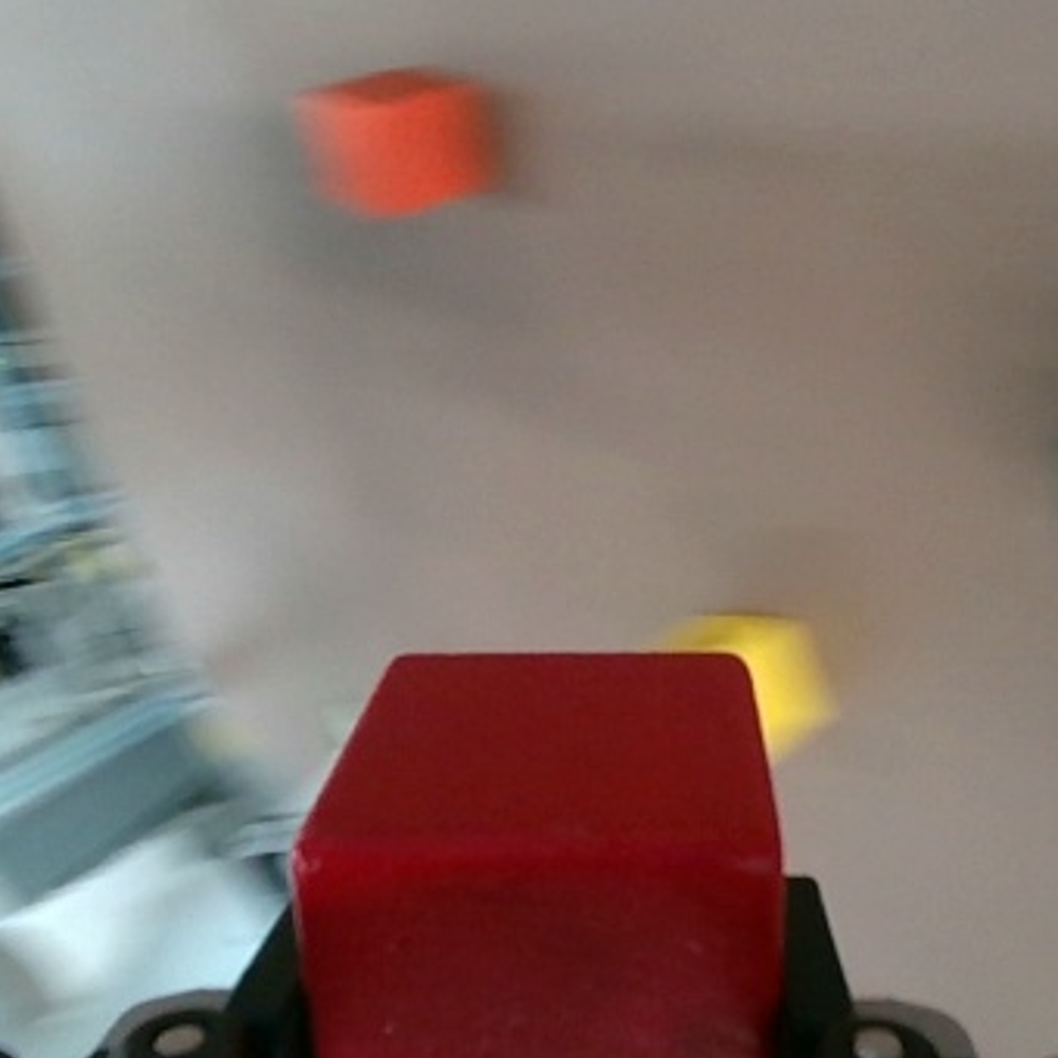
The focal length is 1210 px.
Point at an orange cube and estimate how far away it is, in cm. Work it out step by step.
Location: (396, 141)
Endpoints: (382, 72), (417, 210)
Apparent size = √((417 - 382)² + (210 - 72)²) = 142 px
True size ≈ 6.5 cm
Distance = focal length × true size / apparent size = 1210 × 6.5 / 142 = 55.4 cm
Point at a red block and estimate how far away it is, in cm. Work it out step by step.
Location: (539, 888)
Endpoints: (303, 942), (779, 942)
Apparent size = 779 - 303 = 476 px
True size ≈ 4.9 cm
Distance = focal length × true size / apparent size = 1210 × 4.9 / 476 = 12.5 cm
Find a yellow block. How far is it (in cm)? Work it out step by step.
Location: (776, 645)
Endpoints: (712, 613), (823, 727)
Apparent size = √((823 - 712)² + (727 - 613)²) = 159 px
True size ≈ 7.0 cm
Distance = focal length × true size / apparent size = 1210 × 7.0 / 159 = 53.3 cm
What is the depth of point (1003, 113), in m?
0.337
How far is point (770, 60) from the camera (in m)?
0.393
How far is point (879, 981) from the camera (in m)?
0.585
